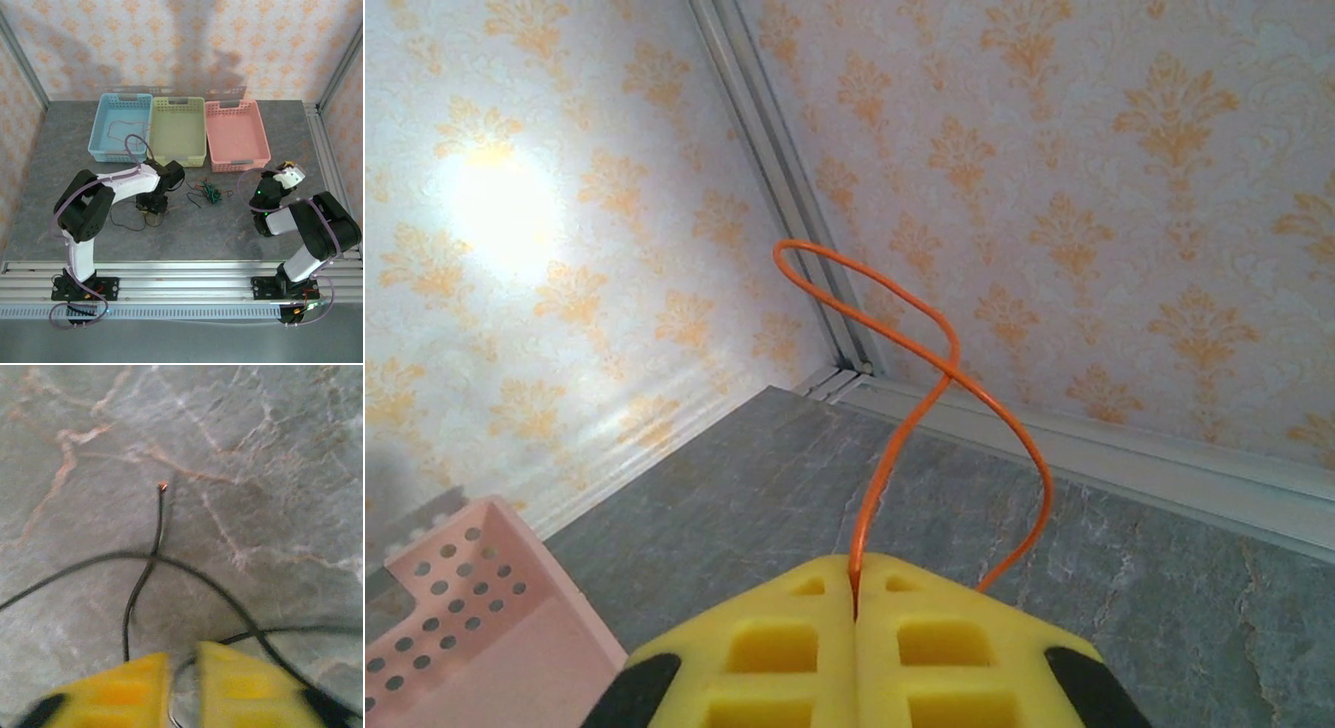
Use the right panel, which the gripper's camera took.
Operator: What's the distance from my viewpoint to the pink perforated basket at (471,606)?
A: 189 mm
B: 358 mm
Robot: B
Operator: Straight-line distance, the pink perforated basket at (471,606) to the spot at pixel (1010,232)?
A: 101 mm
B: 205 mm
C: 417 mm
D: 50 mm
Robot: C
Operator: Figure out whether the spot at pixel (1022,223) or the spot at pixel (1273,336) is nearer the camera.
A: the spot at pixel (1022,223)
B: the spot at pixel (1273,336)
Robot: B
